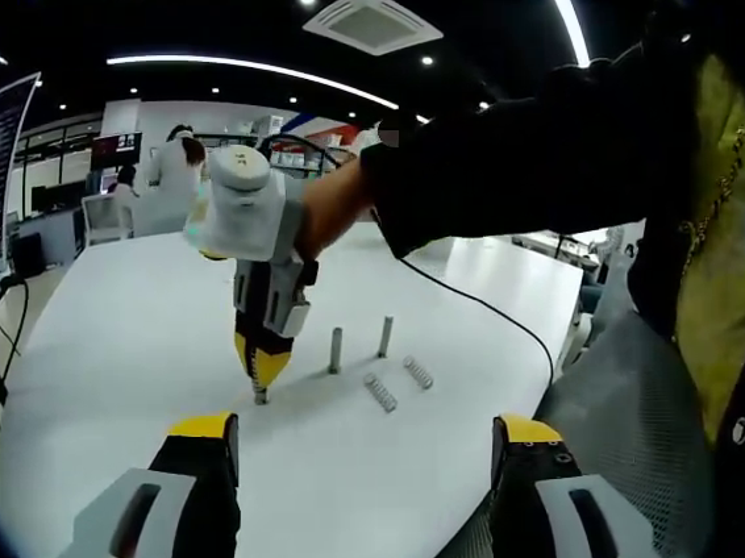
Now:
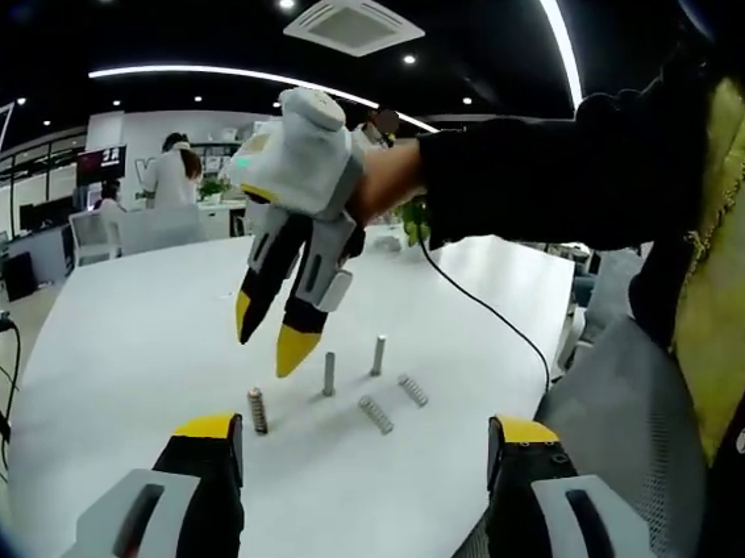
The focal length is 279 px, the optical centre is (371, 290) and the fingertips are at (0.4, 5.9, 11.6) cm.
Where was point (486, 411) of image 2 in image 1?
[490, 397]
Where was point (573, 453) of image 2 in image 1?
[575, 452]
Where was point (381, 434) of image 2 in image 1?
[385, 413]
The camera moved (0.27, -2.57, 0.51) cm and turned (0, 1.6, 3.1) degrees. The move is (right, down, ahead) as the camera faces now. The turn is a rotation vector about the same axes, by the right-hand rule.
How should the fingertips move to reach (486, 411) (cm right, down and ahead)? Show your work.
Match in image 1: (490, 397)
Lens distortion: too large to triangulate
Depth ≈ 30.6 cm
Right of the camera ≈ 14.4 cm
Down from the camera ≈ 15.2 cm
From the fingertips = (right, down, depth) - fingertips = (14.4, 15.2, 30.6) - (0.4, 5.9, 11.6) = (14.0, 9.3, 19.0) cm
Would the fingertips close on that exact spot? no
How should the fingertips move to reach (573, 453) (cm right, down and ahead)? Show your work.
Match in image 1: (575, 452)
Lens distortion: too large to triangulate
Depth ≈ 19.3 cm
Right of the camera ≈ 20.8 cm
Down from the camera ≈ 16.8 cm
From the fingertips = (right, down, depth) - fingertips = (20.8, 16.8, 19.3) - (0.4, 5.9, 11.6) = (20.4, 10.9, 7.7) cm
Would the fingertips close on that exact spot? no
